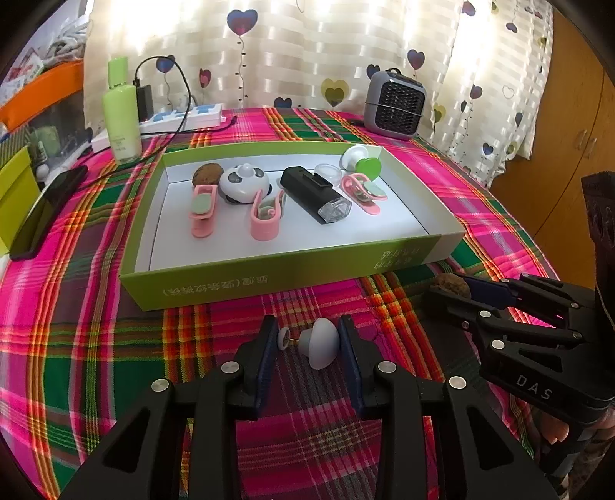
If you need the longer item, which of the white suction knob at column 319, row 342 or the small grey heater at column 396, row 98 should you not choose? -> The white suction knob
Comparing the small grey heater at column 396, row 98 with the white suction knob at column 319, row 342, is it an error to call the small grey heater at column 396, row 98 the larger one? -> No
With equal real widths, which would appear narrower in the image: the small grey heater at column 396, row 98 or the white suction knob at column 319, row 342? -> The small grey heater
